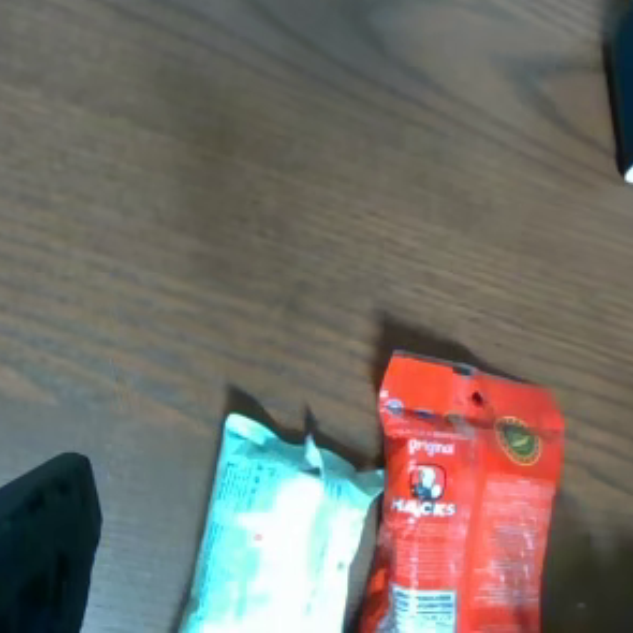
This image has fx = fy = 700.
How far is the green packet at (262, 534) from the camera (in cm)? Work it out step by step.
Physical span ≈ 6.7 cm
Endpoints: (207, 523), (352, 554)
Span in the image = √((352 − 207)² + (554 − 523)²) = 148 px
Distance = focal length × physical span / span in the image = 700 × 6.7 / 148 = 31.7 cm
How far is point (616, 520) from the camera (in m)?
0.40
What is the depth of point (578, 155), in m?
0.45
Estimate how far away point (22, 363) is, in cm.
31.9
